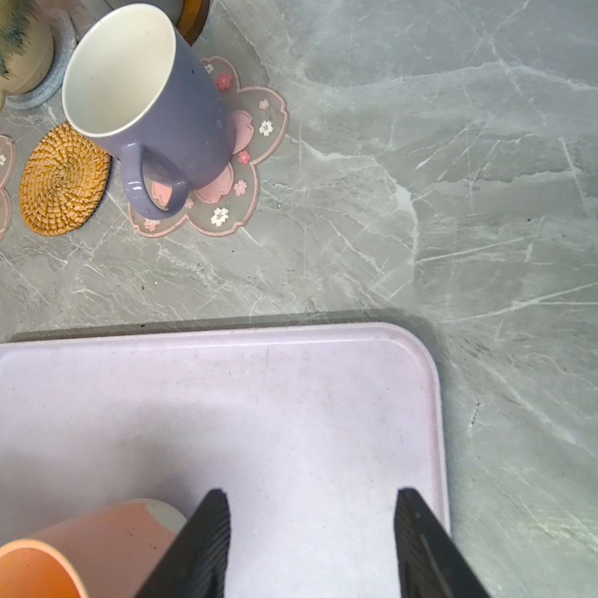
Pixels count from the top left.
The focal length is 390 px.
Is the breadth of the lavender mug smaller than 50 millimetres? True or false?
=> false
What's the depth to the grey spiral coaster?
=> Around 397 millimetres.
How far is the lavender mug from me, looking through this camera?
=> Around 274 millimetres.
how far is the lavender mug near (x=133, y=54) from the grey spiral coaster near (x=29, y=100) in real life
=> Straight line: 206 millimetres.
